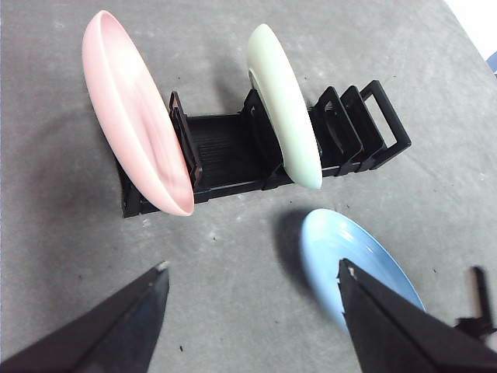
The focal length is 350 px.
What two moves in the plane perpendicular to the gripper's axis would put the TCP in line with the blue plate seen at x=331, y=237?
11 centimetres to the right, then 16 centimetres down
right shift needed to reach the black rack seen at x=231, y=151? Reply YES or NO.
NO
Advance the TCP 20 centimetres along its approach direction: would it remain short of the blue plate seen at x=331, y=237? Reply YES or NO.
YES
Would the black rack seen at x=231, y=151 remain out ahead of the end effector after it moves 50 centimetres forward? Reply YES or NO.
NO
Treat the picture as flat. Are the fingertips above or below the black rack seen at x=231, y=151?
below
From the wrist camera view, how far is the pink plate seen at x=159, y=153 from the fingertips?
30 centimetres
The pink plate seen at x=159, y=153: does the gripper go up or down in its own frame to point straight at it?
down
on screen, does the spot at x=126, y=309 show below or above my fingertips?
below
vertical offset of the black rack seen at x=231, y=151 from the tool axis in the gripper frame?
5 centimetres down
